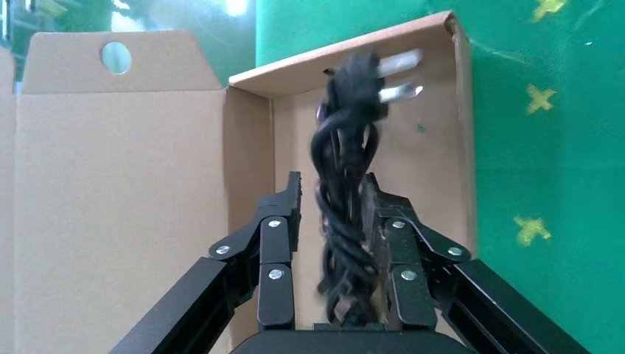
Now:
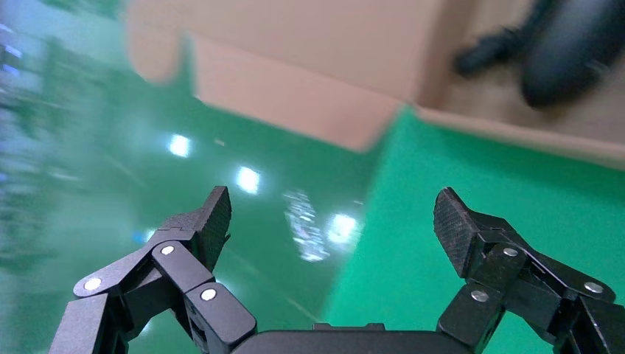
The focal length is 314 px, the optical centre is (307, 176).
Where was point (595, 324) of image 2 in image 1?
on the gripper
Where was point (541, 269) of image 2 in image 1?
on the gripper
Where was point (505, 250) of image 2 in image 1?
on the gripper
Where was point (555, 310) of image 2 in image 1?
on the gripper
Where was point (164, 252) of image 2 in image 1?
on the gripper
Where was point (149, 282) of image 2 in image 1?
on the gripper
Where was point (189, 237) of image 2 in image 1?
on the gripper
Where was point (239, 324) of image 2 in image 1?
on the gripper
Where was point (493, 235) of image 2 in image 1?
on the gripper
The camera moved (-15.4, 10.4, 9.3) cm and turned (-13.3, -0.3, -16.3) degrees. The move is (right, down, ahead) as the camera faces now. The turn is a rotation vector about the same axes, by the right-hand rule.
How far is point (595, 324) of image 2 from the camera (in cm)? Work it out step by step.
Same point in image 1: it moves with the camera, so can't triangulate
Depth by eye ≈ 8.1 cm
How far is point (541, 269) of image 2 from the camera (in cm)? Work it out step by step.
Same point in image 1: it moves with the camera, so can't triangulate
Depth by eye ≈ 10.1 cm
